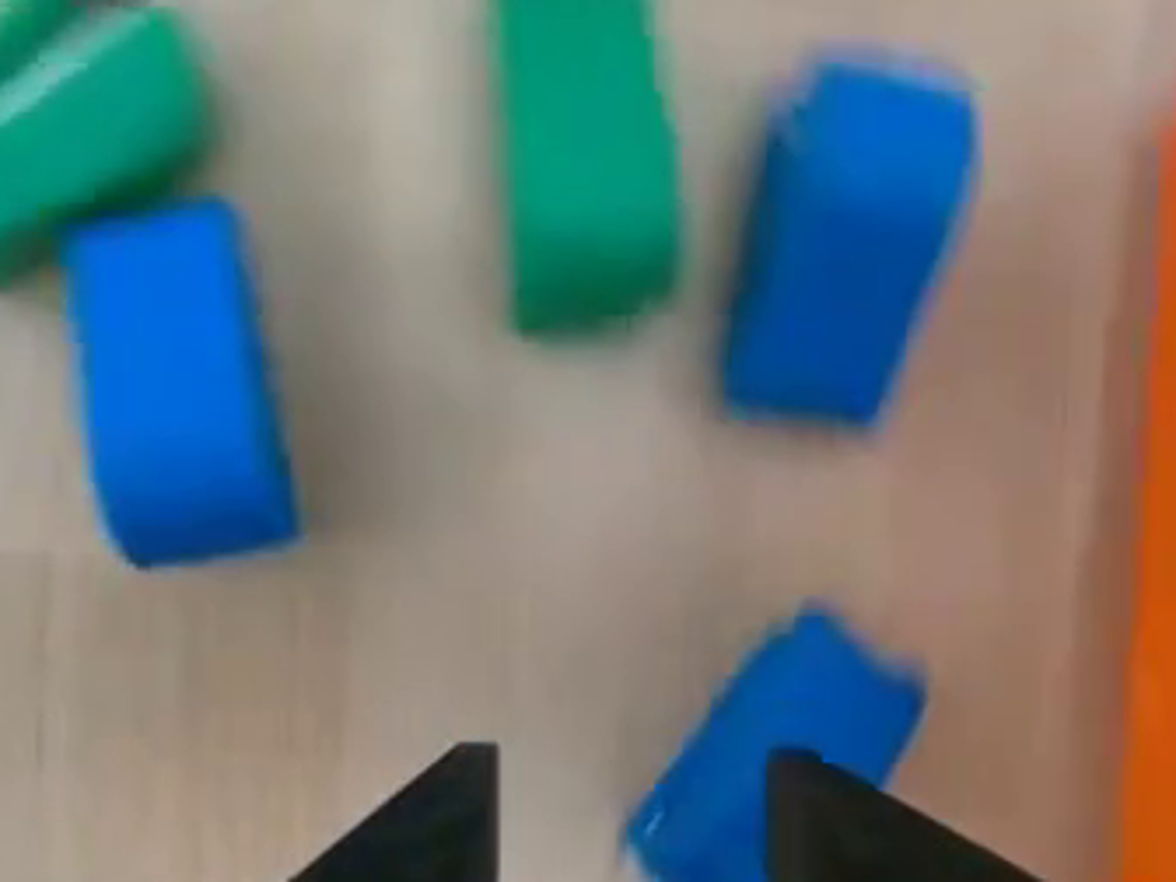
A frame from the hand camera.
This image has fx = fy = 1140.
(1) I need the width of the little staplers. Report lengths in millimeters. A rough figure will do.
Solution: 19 millimeters
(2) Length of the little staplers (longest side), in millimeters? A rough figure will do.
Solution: 37 millimeters
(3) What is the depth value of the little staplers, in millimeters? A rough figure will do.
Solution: 116 millimeters
